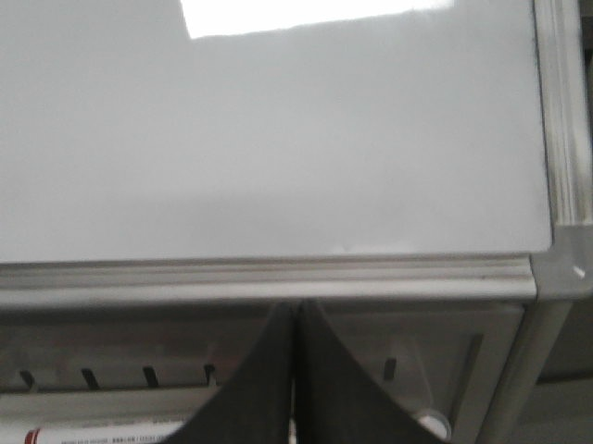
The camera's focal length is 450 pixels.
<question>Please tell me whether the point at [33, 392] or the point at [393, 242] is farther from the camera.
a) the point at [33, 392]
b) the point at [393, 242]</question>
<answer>a) the point at [33, 392]</answer>
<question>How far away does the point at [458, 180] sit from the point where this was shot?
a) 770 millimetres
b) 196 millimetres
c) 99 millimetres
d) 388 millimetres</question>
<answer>b) 196 millimetres</answer>
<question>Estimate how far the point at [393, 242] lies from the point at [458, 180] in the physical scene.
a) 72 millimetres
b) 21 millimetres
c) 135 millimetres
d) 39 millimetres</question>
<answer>d) 39 millimetres</answer>
